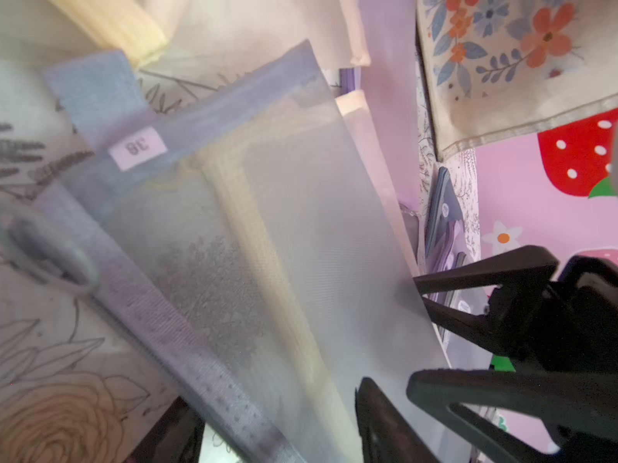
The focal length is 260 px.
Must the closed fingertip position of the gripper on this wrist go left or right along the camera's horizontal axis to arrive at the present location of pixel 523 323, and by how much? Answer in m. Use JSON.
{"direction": "right", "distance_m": 0.138}

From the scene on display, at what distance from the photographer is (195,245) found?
92mm

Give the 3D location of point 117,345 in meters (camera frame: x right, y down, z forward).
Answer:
(-0.062, 0.035, 0.077)

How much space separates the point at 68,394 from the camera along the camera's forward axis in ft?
0.221

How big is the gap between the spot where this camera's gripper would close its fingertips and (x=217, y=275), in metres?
0.047

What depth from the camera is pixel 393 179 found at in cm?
23.6

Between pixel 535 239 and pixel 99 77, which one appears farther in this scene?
pixel 535 239

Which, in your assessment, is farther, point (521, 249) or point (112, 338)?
point (521, 249)

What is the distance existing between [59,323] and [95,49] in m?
0.078

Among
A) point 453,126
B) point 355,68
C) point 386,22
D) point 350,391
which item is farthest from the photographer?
point 453,126

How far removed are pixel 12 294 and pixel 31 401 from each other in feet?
0.091

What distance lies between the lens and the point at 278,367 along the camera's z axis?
12.1 centimetres

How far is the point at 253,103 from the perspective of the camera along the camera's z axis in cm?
10.9

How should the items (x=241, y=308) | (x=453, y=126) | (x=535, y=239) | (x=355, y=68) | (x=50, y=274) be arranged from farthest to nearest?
(x=535, y=239) > (x=453, y=126) > (x=355, y=68) > (x=241, y=308) > (x=50, y=274)

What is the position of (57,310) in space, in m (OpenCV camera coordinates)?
(-0.072, 0.021, 0.067)

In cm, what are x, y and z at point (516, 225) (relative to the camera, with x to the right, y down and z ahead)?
(36.6, -0.9, 50.0)

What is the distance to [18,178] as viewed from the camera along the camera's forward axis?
0.063 m

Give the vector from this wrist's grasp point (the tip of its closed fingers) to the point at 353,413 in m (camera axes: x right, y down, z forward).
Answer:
(0.035, 0.050, 0.064)

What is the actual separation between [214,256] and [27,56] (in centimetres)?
7.5

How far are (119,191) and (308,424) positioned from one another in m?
0.136

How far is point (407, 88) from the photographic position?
0.886 ft

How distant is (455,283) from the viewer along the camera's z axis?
0.590ft

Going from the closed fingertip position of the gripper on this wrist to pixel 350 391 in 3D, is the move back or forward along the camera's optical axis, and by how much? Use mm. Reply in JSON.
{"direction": "forward", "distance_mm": 63}

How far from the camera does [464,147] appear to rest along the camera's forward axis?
0.339 m

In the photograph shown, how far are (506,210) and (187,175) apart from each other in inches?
22.73

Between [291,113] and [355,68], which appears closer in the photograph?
[291,113]

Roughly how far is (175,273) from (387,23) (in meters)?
0.269
